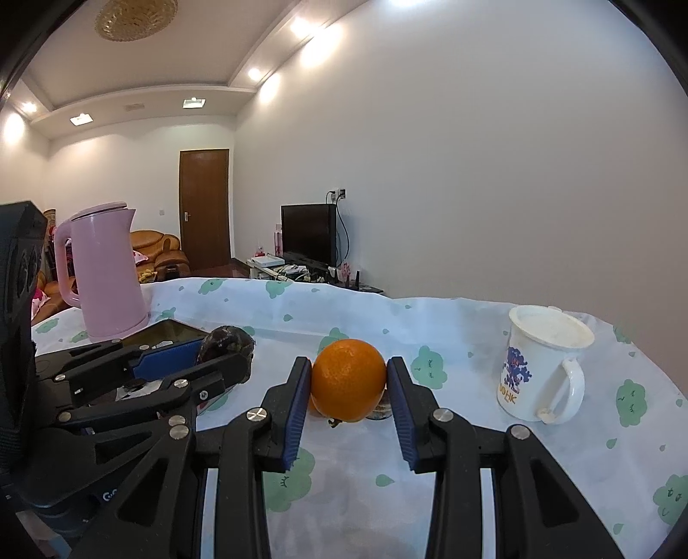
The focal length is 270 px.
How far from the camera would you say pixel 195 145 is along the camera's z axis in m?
3.301

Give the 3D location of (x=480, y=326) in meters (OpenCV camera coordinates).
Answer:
(0.176, 0.040, 0.318)

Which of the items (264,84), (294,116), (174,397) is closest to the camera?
(174,397)

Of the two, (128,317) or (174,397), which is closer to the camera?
(174,397)

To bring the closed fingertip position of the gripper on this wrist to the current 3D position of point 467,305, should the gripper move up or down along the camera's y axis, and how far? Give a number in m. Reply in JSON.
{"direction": "up", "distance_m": 0.024}

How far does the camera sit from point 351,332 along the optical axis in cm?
35.0

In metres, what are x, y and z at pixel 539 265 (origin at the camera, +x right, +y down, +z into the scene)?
(0.822, -0.131, 0.916)

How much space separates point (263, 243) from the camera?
10.014ft

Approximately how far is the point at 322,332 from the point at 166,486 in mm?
317

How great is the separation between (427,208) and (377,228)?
391 millimetres

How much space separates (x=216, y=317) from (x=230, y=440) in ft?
1.227

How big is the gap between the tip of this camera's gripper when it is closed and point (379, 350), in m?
0.207

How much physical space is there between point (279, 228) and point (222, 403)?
2.449 metres

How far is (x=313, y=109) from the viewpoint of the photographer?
1.883 meters

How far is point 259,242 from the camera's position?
3180mm

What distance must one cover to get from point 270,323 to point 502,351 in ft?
1.060

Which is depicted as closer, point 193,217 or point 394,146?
point 394,146

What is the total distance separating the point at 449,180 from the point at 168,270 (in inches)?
127.22

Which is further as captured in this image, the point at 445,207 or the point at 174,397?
the point at 445,207

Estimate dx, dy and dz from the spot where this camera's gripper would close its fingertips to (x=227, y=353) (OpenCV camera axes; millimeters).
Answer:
(-70, -4, 7)

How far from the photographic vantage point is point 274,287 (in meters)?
0.406

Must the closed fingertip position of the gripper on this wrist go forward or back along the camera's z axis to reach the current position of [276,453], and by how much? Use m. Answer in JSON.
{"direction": "back", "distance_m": 0.064}

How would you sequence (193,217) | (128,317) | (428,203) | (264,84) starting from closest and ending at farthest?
(128,317) < (428,203) < (264,84) < (193,217)

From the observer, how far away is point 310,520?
0.125 meters

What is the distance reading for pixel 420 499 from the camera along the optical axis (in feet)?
0.462

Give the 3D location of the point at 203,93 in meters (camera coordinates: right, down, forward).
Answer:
(-2.084, -2.918, 2.512)

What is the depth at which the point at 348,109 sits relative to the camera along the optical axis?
1581 mm
